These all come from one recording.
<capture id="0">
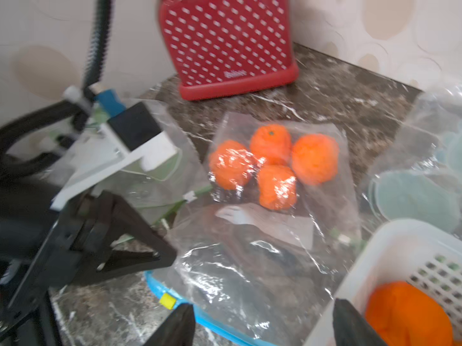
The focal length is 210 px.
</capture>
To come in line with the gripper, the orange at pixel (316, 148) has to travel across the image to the left.
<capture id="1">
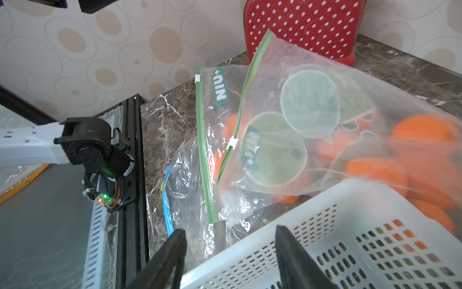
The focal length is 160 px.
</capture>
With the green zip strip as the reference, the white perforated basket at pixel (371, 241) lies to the right in the picture.
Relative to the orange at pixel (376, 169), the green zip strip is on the left in the image.
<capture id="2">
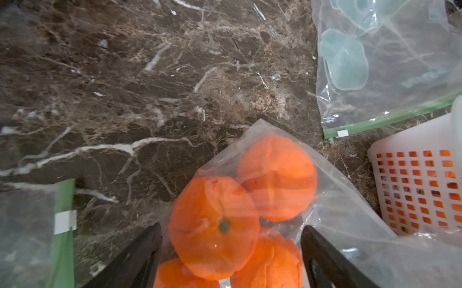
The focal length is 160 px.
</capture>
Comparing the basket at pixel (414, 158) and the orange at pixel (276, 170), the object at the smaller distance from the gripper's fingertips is the orange.
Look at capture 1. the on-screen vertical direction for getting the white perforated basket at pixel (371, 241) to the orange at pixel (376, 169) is up
